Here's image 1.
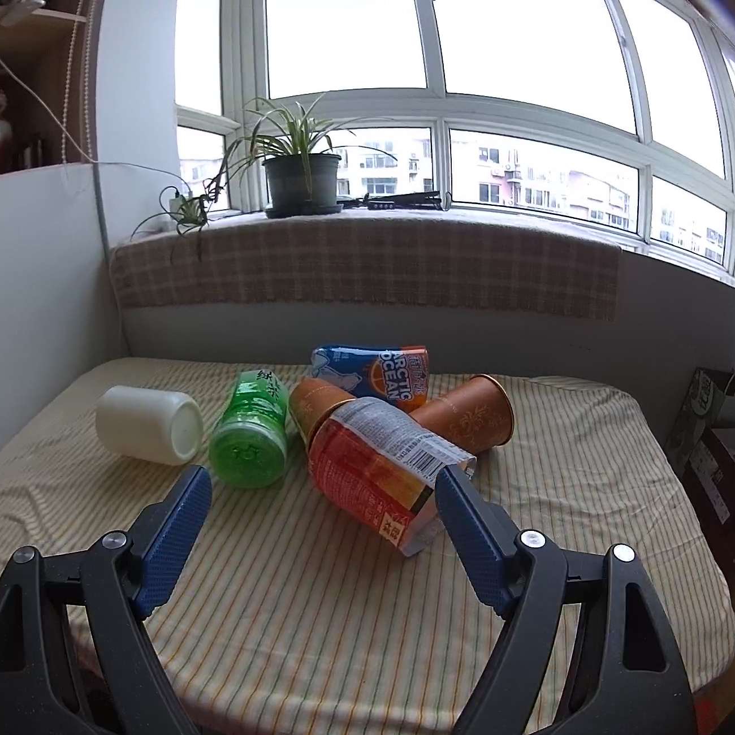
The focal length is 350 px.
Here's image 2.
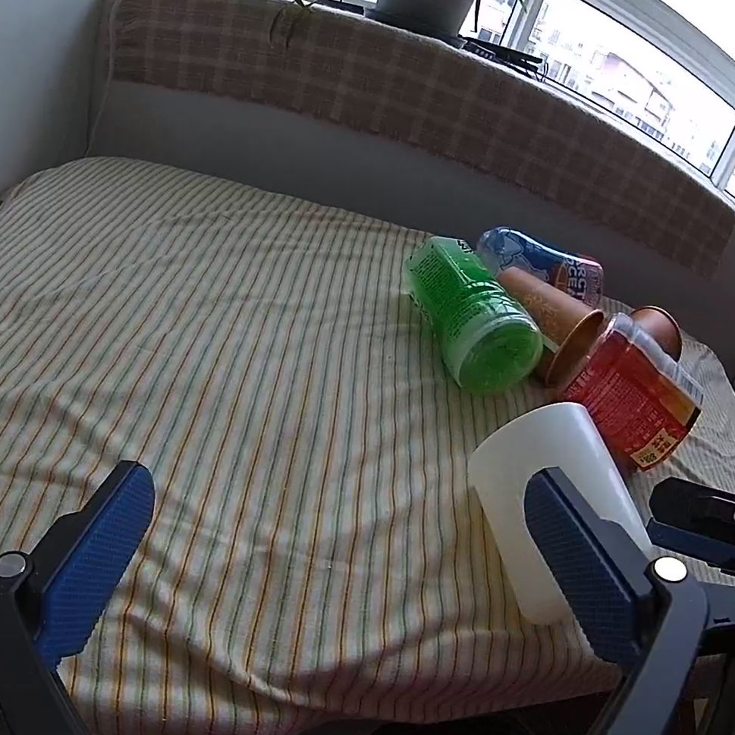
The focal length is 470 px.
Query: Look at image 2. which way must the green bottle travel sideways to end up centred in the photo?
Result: left
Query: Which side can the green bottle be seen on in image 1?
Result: left
